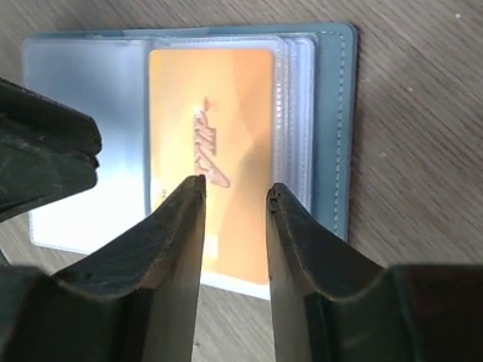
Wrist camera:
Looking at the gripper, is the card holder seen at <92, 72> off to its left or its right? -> left
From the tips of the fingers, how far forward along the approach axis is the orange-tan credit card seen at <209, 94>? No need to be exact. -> about 4cm
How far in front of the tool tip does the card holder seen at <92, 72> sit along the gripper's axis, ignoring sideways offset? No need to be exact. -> about 7cm
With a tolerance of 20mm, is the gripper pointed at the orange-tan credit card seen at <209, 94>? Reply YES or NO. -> YES
